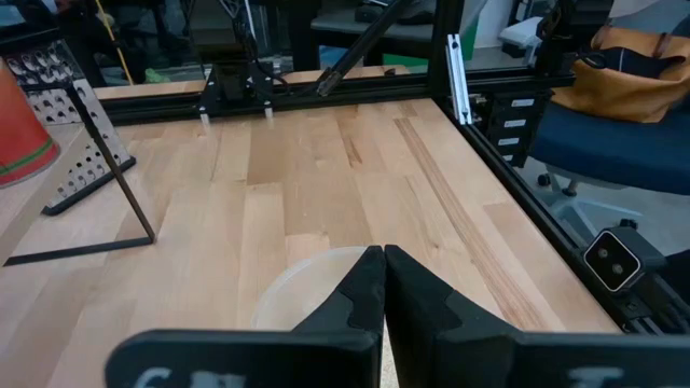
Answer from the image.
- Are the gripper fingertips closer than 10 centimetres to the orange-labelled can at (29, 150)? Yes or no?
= No.
